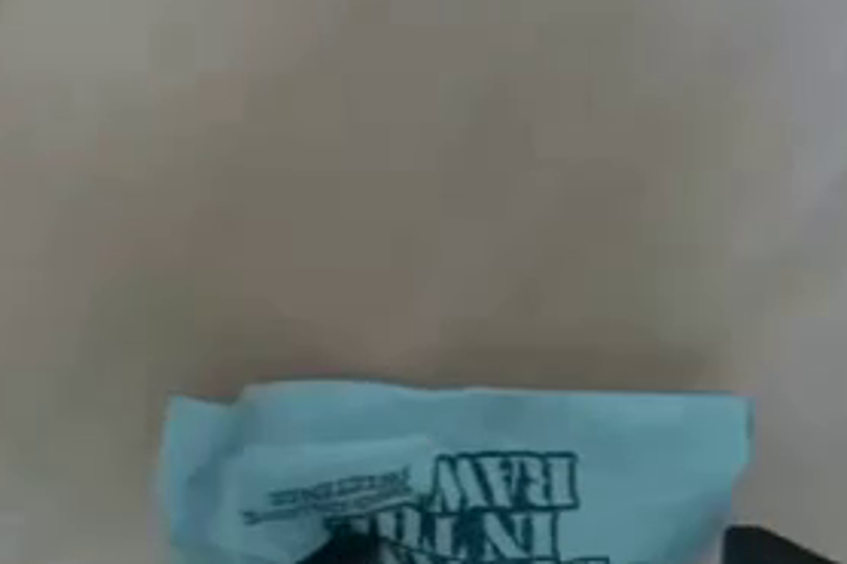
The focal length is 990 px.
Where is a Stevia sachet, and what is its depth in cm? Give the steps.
Pixel: (446, 495)
Edges: (162, 494), (725, 513)
Apparent size = √((725 − 162)² + (513 − 494)²) = 563 px
True size ≈ 6.1 cm
Distance = focal length × true size / apparent size = 990 × 6.1 / 563 = 10.7 cm
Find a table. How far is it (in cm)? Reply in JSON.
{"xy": [376, 105], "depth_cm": 8.5}
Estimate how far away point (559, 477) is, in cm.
10.4
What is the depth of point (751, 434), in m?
0.108
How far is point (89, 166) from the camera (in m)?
0.084
